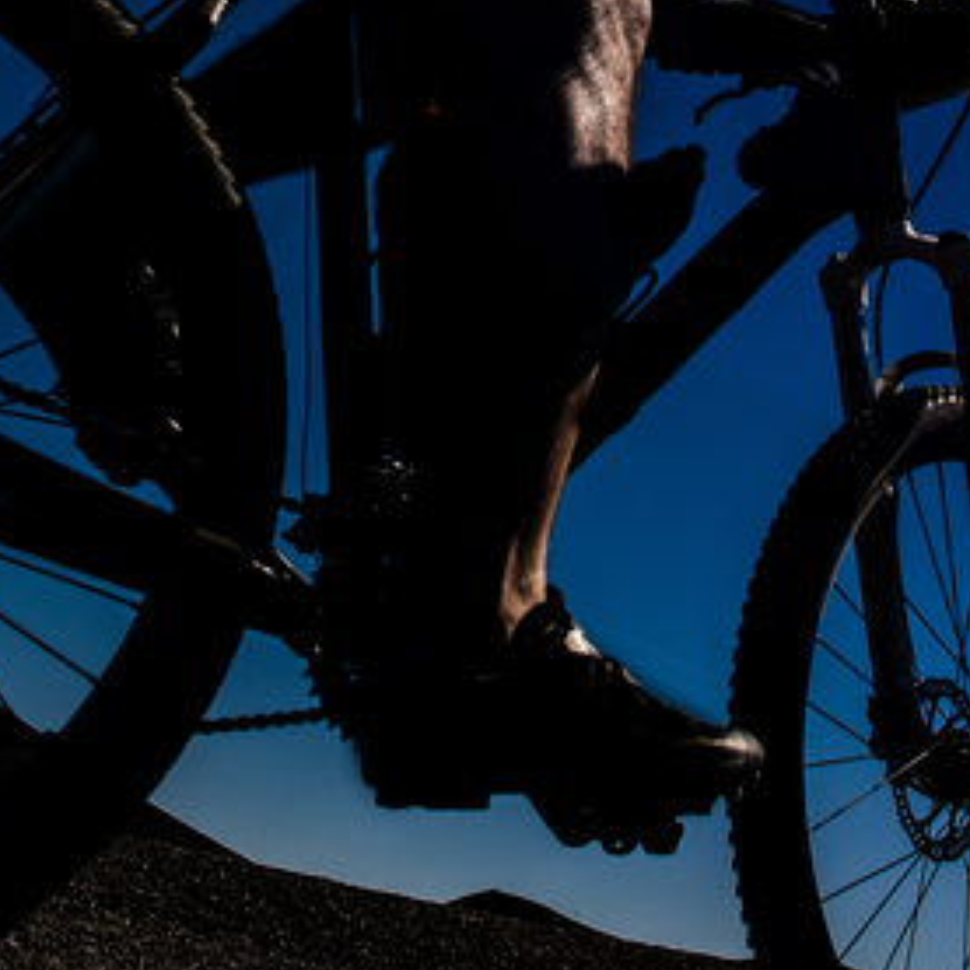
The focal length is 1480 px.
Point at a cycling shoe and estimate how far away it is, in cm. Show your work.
Pixel: (544, 737)
Edge pixels: (358, 702), (751, 775)
Apparent size = √((751 - 358)² + (775 - 702)²) = 400 px
Real size ≈ 25.0 cm
Distance from the camera = focal length × real size / apparent size = 1480 × 25.0 / 400 = 92.5 cm
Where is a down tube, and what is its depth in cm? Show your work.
Pixel: (698, 306)
Edge pixels: (576, 463), (810, 190)
Apparent size = √((810 - 576)² + (463 - 190)²) = 360 px
Real size ≈ 28.8 cm
Distance from the camera = focal length × real size / apparent size = 1480 × 28.8 / 360 = 118.4 cm
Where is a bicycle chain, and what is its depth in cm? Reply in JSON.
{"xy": [159, 467], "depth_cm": 96.3}
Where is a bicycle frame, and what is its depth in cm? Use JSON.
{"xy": [639, 355], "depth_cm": 112.1}
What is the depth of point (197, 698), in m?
0.969
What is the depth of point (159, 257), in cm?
99.7
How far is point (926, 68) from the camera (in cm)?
134.9
